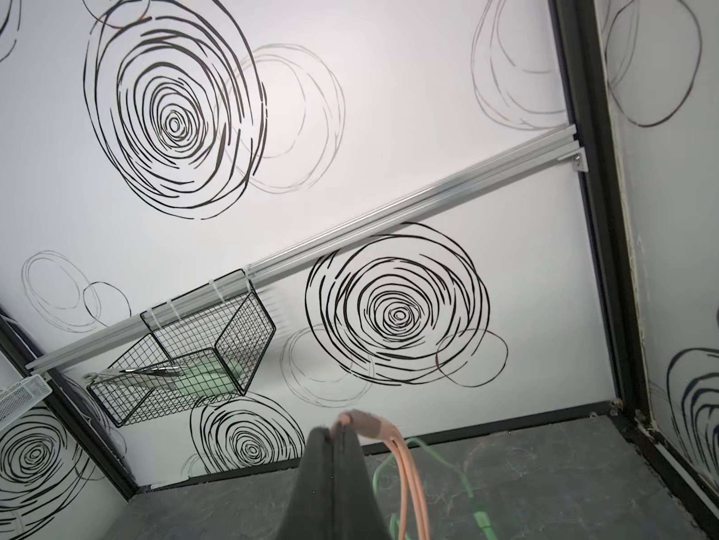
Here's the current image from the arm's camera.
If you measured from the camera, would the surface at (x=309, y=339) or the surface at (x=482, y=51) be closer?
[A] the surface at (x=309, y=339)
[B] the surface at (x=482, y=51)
B
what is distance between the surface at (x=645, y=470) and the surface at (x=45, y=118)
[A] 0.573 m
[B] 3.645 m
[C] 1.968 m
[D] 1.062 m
D
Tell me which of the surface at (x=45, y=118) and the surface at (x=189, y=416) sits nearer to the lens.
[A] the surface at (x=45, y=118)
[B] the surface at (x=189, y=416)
A
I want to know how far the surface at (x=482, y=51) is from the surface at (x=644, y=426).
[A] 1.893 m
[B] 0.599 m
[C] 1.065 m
B
